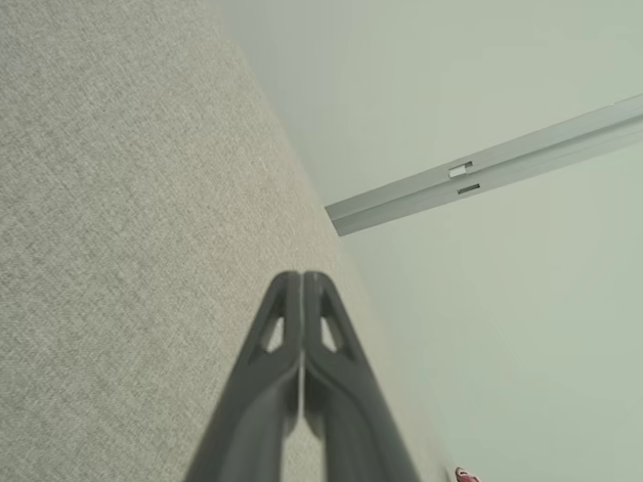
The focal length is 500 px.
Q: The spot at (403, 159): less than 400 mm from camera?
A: no
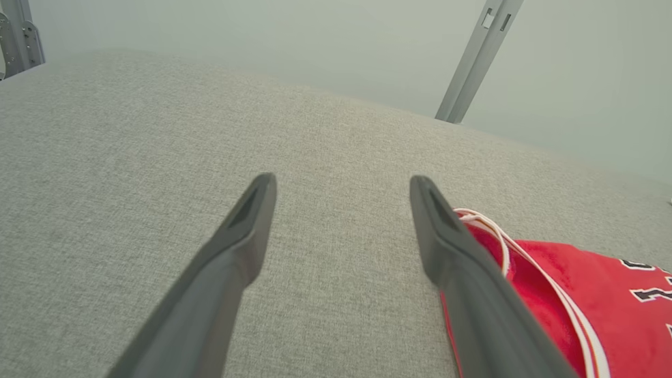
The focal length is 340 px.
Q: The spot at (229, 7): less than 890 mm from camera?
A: yes
